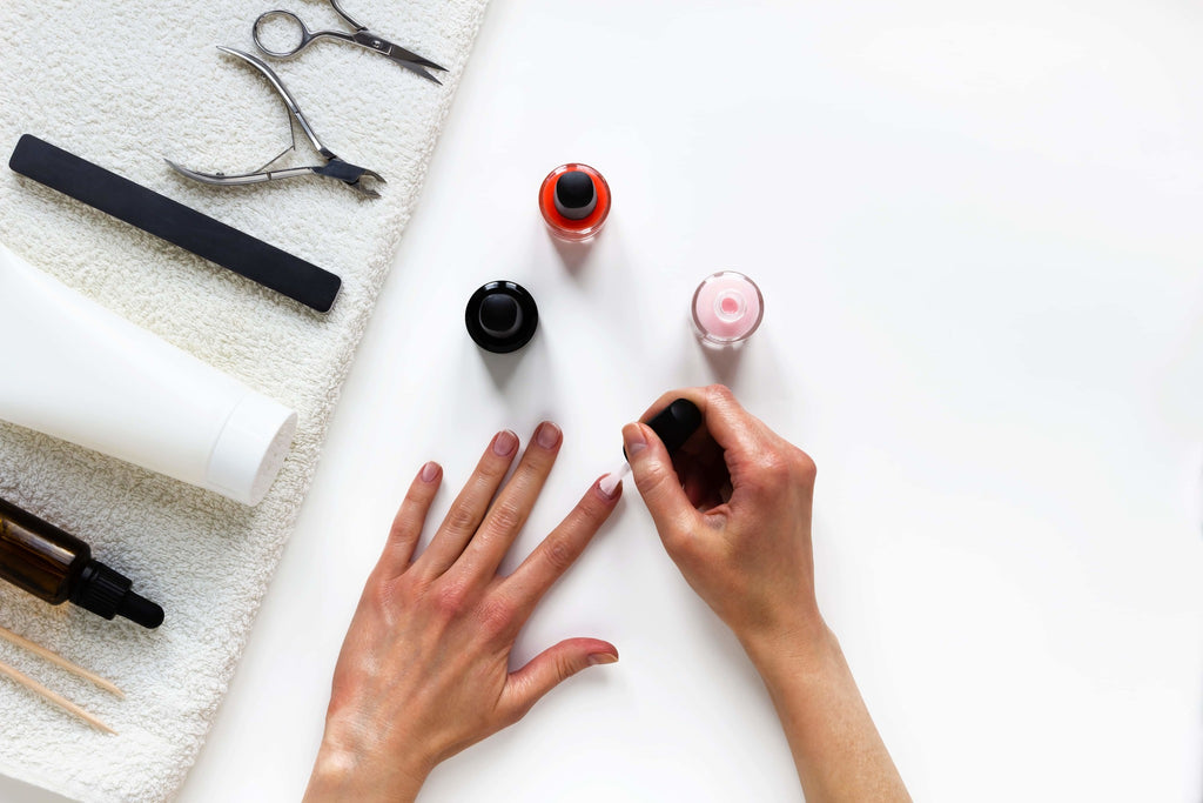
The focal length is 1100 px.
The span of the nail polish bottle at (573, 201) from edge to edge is 3.3 centimetres.
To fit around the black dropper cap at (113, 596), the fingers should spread 2.1 centimetres.
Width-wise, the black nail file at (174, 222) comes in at 1.9 centimetres.
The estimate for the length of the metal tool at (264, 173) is 10.4 centimetres.
